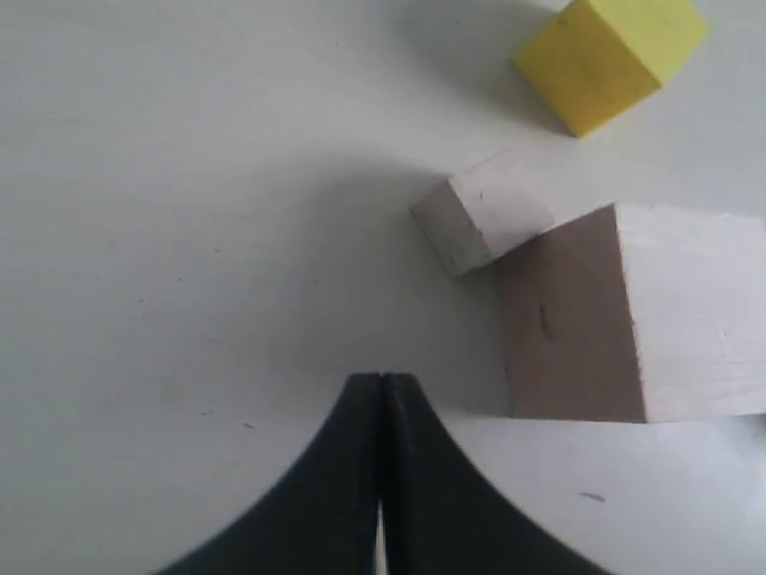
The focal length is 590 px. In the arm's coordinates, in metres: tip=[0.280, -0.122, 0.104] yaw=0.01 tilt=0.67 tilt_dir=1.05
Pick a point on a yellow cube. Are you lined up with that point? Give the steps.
Yellow cube: pixel (607, 53)
Going straight down, the gripper lands at: (267, 400)
Error right in the image ≈ 0.148 m
Error up in the image ≈ 0.161 m
Image right, in the arm's axes = (cos(yaw), sin(yaw)) = (cos(0.01), sin(0.01)) = (1.000, 0.010)
Image up, in the arm's axes = (-sin(yaw), cos(yaw)) = (-0.010, 1.000)
Move = error right × image right + error up × image up = 0.148 × (1.000, 0.010) + 0.161 × (-0.010, 1.000) = (0.146, 0.162) m
Target = tip + move = (0.280, -0.122) + (0.146, 0.162) = (0.426, 0.040) m
Length of the move = √(0.146² + 0.162²) = 0.218 m
Lined up (within 0.02 m)? 0.218 ≥ 0.02, so no
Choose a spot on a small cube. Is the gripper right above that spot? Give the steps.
Small cube: pixel (476, 216)
Going straight down, the gripper lands at: (267, 400)
Error right in the image ≈ 0.078 m
Error up in the image ≈ 0.075 m
Image right, in the arm's axes = (cos(yaw), sin(yaw)) = (cos(0.01), sin(0.01)) = (1.000, 0.010)
Image up, in the arm's axes = (-sin(yaw), cos(yaw)) = (-0.010, 1.000)
Move = error right × image right + error up × image up = 0.078 × (1.000, 0.010) + 0.075 × (-0.010, 1.000) = (0.077, 0.076) m
Target = tip + move = (0.280, -0.122) + (0.077, 0.076) = (0.357, -0.046) m
Length of the move = √(0.077² + 0.076²) = 0.108 m
Lined up (within 0.02 m)? 0.108 ≥ 0.02, so no
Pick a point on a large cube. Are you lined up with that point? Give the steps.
Large cube: pixel (634, 304)
Going straight down, the gripper lands at: (267, 400)
Error right in the image ≈ 0.113 m
Error up in the image ≈ 0.034 m
Image right, in the arm's axes = (cos(yaw), sin(yaw)) = (cos(0.01), sin(0.01)) = (1.000, 0.010)
Image up, in the arm's axes = (-sin(yaw), cos(yaw)) = (-0.010, 1.000)
Move = error right × image right + error up × image up = 0.113 × (1.000, 0.010) + 0.034 × (-0.010, 1.000) = (0.113, 0.035) m
Target = tip + move = (0.280, -0.122) + (0.113, 0.035) = (0.393, -0.087) m
Length of the move = √(0.113² + 0.035²) = 0.118 m
Lined up (within 0.02 m)? 0.118 ≥ 0.02, so no
